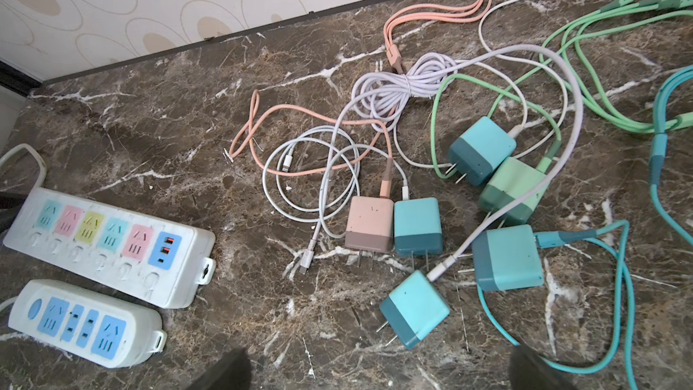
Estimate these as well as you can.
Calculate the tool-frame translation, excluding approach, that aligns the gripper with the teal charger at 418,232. 3.6cm right, then 3.3cm down
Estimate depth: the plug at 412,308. 21.1cm
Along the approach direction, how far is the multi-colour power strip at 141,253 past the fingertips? 17.8cm
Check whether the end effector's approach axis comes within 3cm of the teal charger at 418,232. no
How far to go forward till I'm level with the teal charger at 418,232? 13.5cm
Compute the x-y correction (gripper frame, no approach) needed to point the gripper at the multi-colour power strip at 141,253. 25.7cm left, then 8.3cm down
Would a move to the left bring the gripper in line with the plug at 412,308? no
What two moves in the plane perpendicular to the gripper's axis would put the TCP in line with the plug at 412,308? 2.8cm right, then 7.3cm down
